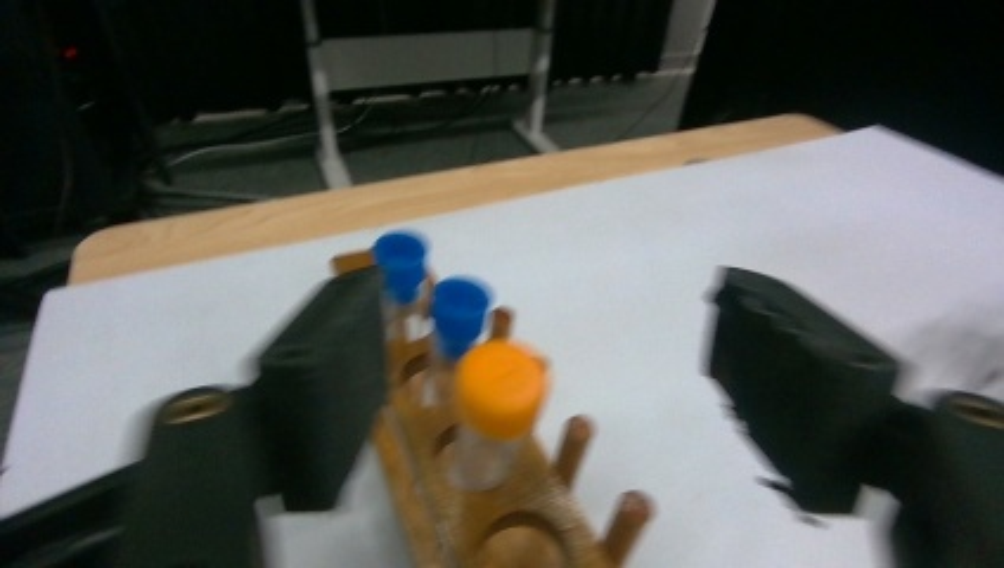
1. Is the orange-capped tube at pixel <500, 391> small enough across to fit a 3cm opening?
Yes
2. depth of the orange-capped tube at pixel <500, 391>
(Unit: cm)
That's 11.4cm.
